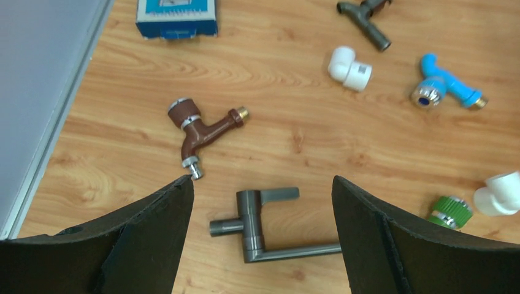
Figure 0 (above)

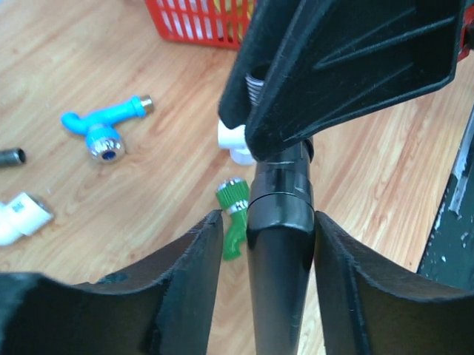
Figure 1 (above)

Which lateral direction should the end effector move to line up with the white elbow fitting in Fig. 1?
left
